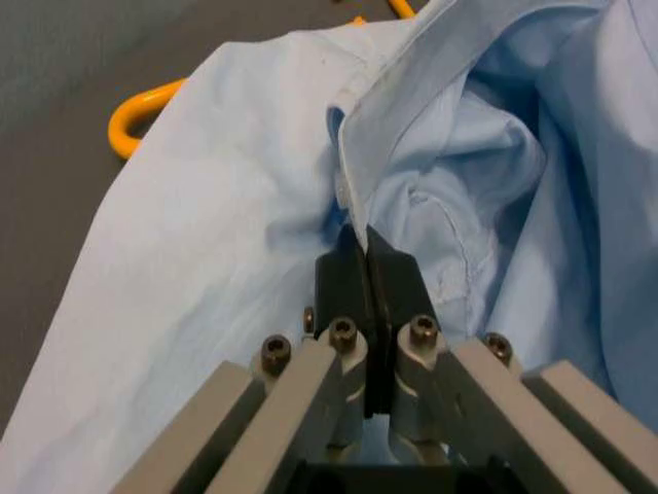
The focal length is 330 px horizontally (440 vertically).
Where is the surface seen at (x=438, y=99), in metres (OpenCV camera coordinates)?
(0.047, -0.048, 0.140)

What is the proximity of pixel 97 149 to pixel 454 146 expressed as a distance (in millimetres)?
245

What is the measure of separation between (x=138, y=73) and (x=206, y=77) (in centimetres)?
19.4

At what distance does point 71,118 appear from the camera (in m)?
0.273

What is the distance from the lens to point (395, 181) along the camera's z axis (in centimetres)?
14.3

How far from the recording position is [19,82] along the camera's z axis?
0.275m

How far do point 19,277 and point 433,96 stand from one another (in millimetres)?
230

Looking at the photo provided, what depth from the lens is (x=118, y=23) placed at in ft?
1.107

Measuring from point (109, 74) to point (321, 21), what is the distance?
20.5cm

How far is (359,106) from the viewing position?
109mm

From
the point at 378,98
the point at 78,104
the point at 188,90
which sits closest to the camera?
the point at 378,98

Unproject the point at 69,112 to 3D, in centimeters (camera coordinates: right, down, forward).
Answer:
(-21.7, -8.7, 28.0)

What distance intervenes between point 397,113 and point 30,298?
0.200 metres

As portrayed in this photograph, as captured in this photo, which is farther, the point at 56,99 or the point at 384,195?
the point at 56,99

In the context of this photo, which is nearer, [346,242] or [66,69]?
[346,242]

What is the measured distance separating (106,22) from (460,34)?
349mm

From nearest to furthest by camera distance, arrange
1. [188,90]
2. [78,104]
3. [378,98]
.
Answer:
[378,98] → [188,90] → [78,104]

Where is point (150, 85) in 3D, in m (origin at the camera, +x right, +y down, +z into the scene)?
(-0.151, -0.106, 0.285)

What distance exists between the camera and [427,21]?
0.118m

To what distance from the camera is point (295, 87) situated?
6.49 inches

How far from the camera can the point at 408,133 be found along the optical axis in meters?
0.137

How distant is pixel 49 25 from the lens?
0.286 meters
